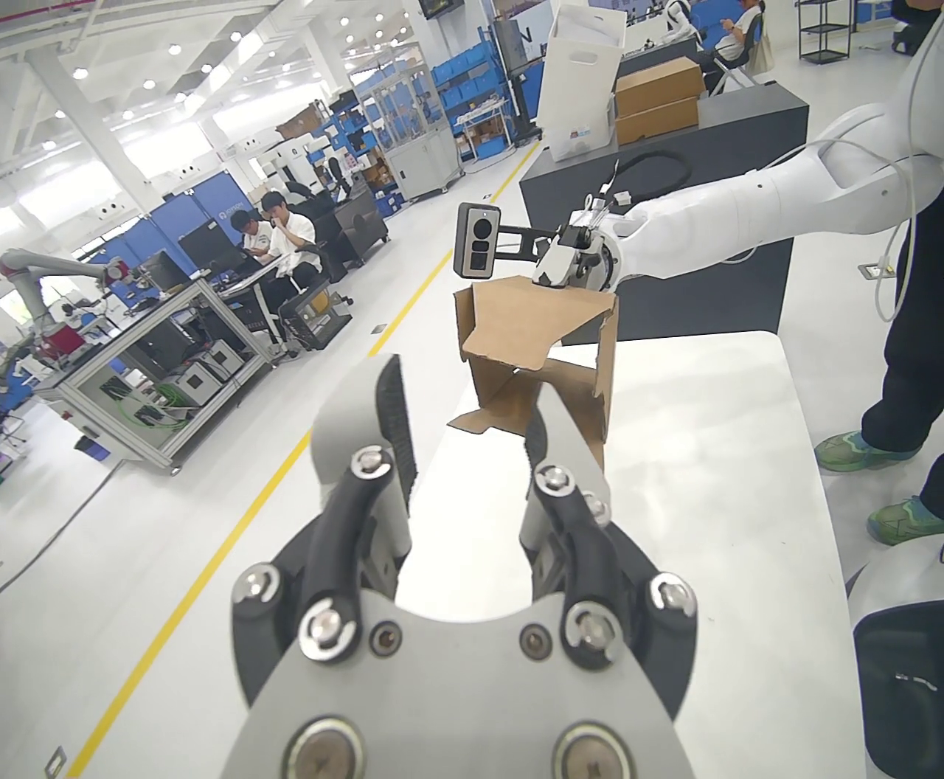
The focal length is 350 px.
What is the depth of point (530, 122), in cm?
580.2
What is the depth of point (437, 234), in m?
4.071
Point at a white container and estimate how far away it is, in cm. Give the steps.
Pixel: (582, 89)
Opposite edges: (542, 78), (613, 87)
Size in the image = √((613 − 542)² + (87 − 78)²) = 72 px
Real size ≈ 19.8 cm
Depth = focal length × real size / size in the image = 350 × 19.8 / 72 = 96.2 cm
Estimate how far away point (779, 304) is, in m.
1.115
